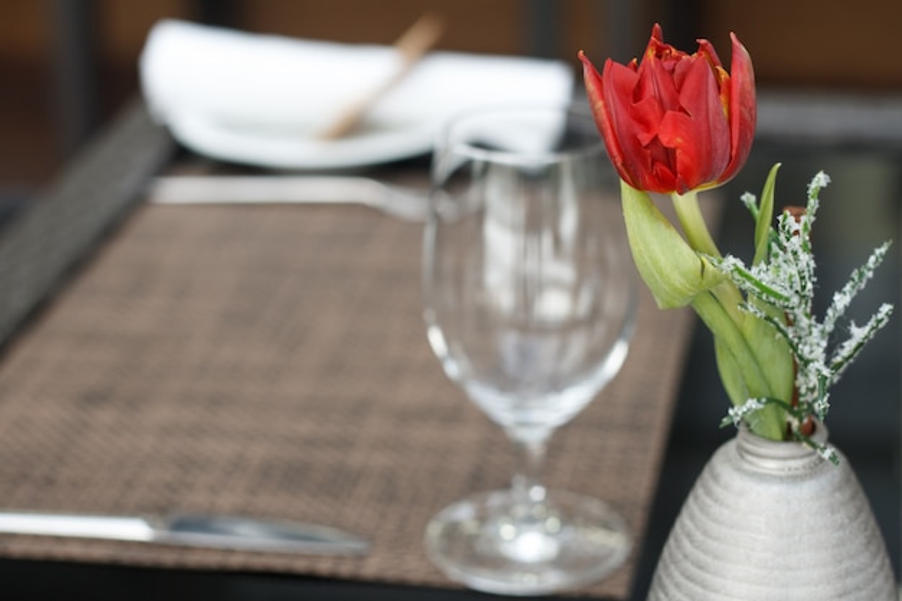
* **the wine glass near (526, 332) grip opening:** 7.8 cm
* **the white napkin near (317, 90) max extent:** 22.4 cm
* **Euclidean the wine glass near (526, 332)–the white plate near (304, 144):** 35.7 cm
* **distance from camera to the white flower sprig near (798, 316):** 81.9 cm
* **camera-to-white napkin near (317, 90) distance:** 137.5 cm
